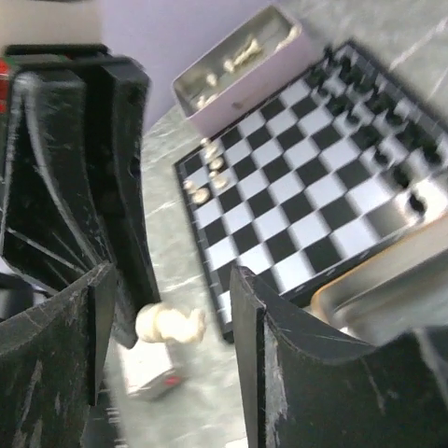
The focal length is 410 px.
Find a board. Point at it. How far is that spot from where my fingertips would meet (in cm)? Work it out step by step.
Where the fingertips would meet: at (172, 273), depth ≈ 14.9 cm
Board: at (339, 167), depth ≈ 41.3 cm
Forward = object depth − fingertip depth = 41.3 − 14.9 = 26.4 cm
Right of the fingertips ≈ 16.0 cm
Down from the fingertips ≈ -7.4 cm
Distance = √(forward² + right² + down²) = √(26.4² + 16.0² + (-7.4)²) = 31.7 cm
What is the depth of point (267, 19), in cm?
59.5
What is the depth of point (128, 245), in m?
0.187
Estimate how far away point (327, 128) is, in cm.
44.7
